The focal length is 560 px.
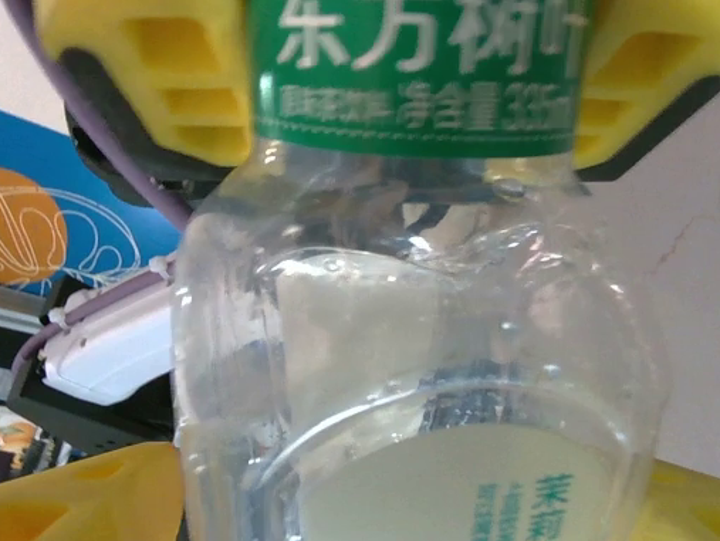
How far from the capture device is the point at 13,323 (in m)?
0.693

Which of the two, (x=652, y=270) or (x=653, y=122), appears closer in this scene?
(x=653, y=122)

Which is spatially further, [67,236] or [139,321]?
[67,236]

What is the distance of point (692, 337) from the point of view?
0.438 m

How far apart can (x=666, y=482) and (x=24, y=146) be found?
673 mm

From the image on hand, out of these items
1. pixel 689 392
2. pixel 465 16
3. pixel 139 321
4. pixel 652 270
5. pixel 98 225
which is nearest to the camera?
pixel 465 16

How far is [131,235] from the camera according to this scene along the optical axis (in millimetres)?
675

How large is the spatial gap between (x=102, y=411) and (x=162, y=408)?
1.72 inches

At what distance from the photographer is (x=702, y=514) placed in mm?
69

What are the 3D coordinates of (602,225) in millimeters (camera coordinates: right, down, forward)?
(241, -45, 546)

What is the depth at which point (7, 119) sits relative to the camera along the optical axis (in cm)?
57.5

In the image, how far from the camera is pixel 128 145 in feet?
0.275

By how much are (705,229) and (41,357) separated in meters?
0.504

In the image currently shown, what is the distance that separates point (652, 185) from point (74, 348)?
1.629 feet

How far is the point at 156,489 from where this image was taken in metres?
0.085

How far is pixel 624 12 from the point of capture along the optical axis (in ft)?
0.197

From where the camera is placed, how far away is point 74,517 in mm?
68

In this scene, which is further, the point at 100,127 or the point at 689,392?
the point at 689,392

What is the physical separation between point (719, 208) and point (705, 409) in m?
0.165

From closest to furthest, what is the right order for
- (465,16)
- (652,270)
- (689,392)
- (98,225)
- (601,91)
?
(465,16)
(601,91)
(689,392)
(652,270)
(98,225)

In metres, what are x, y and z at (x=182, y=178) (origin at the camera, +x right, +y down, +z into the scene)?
(-0.030, -0.016, 0.094)

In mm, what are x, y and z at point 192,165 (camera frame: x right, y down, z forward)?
(-27, -17, 90)
